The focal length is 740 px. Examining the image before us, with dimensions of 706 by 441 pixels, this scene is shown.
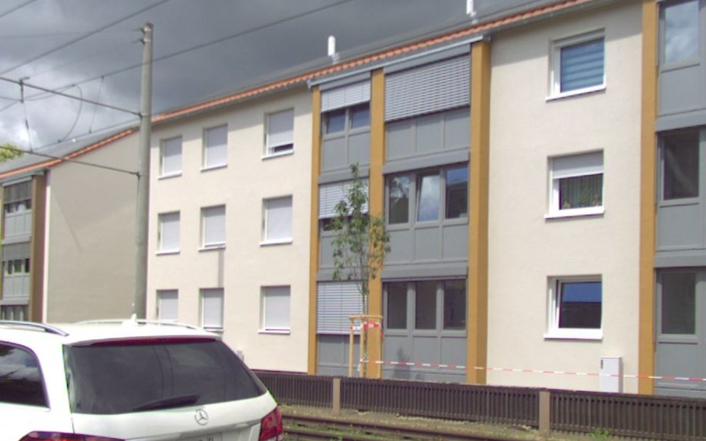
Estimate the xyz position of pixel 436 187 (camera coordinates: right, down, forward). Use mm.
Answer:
(2228, -835, 20495)

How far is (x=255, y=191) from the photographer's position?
76.5ft

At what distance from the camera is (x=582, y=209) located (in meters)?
17.0

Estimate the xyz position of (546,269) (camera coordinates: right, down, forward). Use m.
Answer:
(4.36, 1.08, 17.04)

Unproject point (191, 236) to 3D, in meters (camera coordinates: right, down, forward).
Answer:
(-5.47, 0.53, 25.00)

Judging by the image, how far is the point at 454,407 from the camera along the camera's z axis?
11.8 meters

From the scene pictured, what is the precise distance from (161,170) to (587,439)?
19.7 metres

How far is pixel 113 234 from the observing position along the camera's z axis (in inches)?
1318

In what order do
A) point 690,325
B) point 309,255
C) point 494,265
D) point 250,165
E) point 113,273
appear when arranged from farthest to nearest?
point 113,273 → point 250,165 → point 309,255 → point 494,265 → point 690,325

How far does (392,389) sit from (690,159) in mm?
8696

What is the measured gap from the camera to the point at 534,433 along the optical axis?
1092 centimetres

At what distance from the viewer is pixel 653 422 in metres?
9.93

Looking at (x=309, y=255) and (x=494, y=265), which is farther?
(x=309, y=255)

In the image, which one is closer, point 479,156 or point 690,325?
point 690,325

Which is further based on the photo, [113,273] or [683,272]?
[113,273]

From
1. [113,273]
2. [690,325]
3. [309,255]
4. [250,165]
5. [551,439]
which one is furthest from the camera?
[113,273]

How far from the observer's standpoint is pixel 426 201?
20.6m

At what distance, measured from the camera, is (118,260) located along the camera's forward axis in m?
33.5

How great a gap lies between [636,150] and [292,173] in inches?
390

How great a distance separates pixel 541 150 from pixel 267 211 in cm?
895

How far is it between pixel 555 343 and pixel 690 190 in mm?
4216

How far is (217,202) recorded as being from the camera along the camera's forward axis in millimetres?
24359

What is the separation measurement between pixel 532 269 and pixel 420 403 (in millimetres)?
6135
